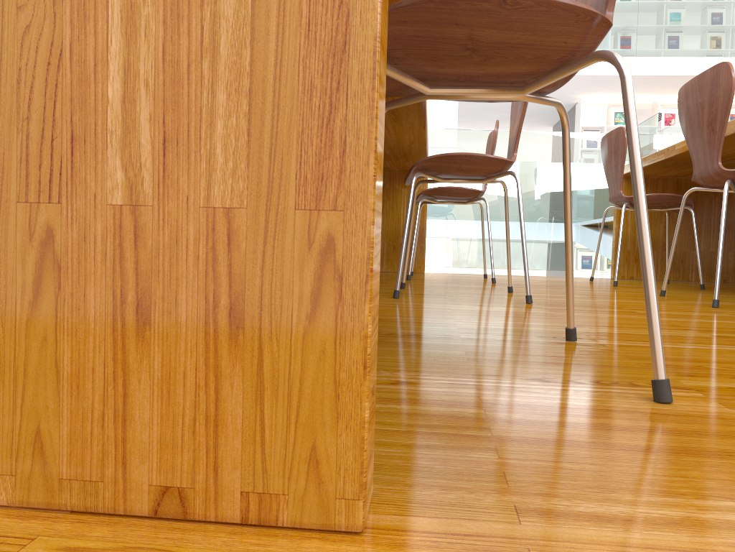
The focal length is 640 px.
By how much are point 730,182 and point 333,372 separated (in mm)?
1876

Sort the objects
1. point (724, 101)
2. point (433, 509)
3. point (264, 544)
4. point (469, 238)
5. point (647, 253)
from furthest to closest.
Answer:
1. point (469, 238)
2. point (724, 101)
3. point (647, 253)
4. point (433, 509)
5. point (264, 544)

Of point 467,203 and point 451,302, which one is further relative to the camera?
point 467,203

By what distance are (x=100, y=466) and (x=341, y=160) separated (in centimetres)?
20

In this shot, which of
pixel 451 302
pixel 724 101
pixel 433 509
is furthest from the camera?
pixel 724 101

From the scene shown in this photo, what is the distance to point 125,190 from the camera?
12.6 inches

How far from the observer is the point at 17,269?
12.9 inches

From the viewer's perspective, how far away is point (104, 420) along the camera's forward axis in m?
0.33

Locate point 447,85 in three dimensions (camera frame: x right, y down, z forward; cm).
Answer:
(10, -24, 82)

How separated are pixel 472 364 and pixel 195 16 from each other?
581 millimetres

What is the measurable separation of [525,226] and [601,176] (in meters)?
0.49

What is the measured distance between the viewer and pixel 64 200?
324 millimetres

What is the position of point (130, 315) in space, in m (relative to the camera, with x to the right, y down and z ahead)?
(-0.12, 0.02, 0.32)

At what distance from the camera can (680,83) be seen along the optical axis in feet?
26.7

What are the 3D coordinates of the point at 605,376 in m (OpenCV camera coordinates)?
(0.28, 0.12, 0.74)

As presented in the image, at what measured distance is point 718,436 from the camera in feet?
1.68

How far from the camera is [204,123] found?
12.4 inches

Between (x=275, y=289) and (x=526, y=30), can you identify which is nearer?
(x=275, y=289)

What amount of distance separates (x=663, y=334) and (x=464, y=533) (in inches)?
37.7

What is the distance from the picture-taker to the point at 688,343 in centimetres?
104

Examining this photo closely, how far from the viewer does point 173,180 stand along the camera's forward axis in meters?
0.32

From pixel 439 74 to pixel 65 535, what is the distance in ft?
2.16

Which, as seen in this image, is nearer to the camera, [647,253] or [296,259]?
[296,259]
